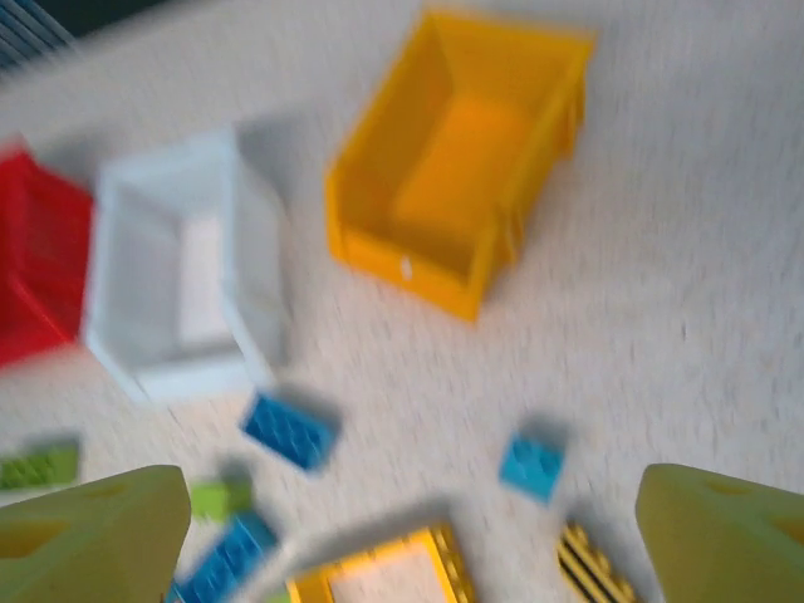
Q1. To grasp the small blue brick seen at (532,465), what opening width is needed? Roughly is fine. Don't use digits.
A1. Three centimetres.

Q2. What distance separates the small blue brick seen at (532,465) from the white bin seen at (185,320)? Roughly is fine. Don't use digits.
A2. Thirty centimetres.

Q3. The white bin: how wide? Roughly is fine. Don't use digits.
A3. Thirteen centimetres.

